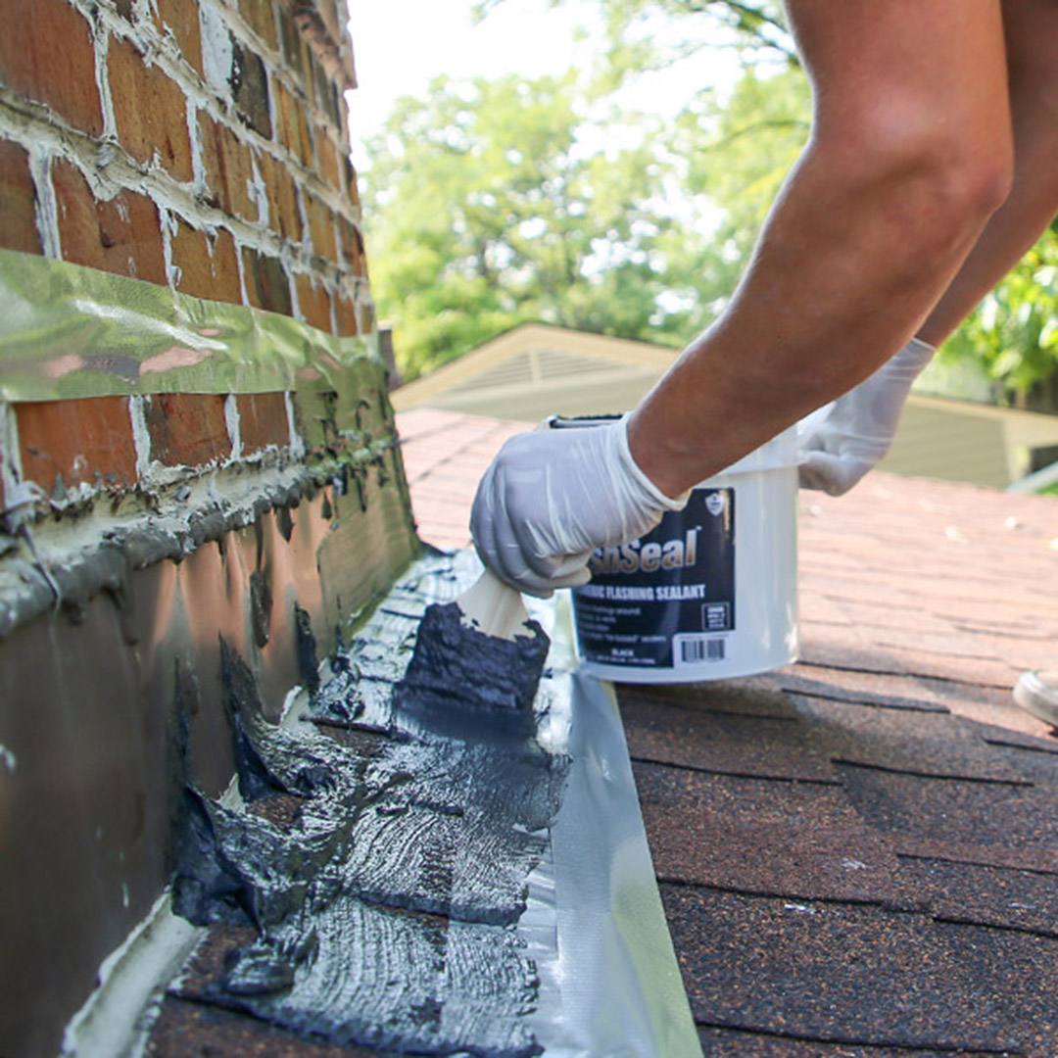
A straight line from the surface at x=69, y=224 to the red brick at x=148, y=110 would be 12.1 cm long.
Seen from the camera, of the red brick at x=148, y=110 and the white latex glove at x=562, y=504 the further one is the white latex glove.
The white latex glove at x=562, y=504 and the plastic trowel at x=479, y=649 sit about 11.5 cm from each other.
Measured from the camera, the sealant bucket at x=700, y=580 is 120.4 cm away.
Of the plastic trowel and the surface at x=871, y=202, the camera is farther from the plastic trowel.
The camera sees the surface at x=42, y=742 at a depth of 70.4 cm.
